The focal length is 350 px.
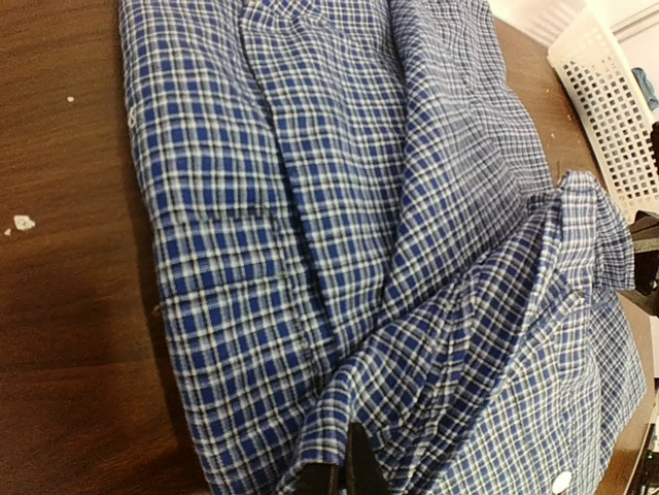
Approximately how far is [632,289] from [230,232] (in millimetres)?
257

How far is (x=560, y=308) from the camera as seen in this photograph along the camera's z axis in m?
0.147

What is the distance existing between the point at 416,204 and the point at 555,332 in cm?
9.6

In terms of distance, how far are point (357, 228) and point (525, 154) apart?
16.4cm

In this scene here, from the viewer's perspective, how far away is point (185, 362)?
0.092 m

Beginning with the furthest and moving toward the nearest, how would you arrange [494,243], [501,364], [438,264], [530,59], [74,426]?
[530,59], [494,243], [438,264], [501,364], [74,426]

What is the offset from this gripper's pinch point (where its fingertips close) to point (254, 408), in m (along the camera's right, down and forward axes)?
(-0.027, -0.006, 0.007)

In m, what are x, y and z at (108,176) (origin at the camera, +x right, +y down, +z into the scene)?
(-0.075, -0.026, 0.094)

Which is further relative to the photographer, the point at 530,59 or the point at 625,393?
the point at 530,59

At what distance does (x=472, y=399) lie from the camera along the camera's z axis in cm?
11.1

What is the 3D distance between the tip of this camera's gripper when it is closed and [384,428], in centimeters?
2.4

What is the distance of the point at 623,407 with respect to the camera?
0.565 ft

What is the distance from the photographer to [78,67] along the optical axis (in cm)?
9.1

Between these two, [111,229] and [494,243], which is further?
[494,243]

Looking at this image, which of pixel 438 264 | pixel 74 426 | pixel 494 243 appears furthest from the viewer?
pixel 494 243

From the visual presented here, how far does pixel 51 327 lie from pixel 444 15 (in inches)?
10.87

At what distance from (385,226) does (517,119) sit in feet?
0.535

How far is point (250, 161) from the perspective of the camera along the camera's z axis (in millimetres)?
114

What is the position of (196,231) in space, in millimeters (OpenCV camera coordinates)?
(-43, -8, 99)

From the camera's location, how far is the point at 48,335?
77 millimetres

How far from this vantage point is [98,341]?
85mm

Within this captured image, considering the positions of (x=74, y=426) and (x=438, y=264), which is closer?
(x=74, y=426)

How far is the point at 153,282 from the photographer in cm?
9.8

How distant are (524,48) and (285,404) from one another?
44.5 cm

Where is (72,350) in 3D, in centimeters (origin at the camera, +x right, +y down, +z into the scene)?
(-7.9, 2.7, 8.0)

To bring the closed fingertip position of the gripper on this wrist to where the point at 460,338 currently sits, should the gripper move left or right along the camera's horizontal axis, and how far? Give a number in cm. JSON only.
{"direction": "right", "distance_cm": 4.4}

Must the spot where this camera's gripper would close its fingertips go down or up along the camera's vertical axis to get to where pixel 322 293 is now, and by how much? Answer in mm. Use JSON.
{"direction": "up", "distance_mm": 41}
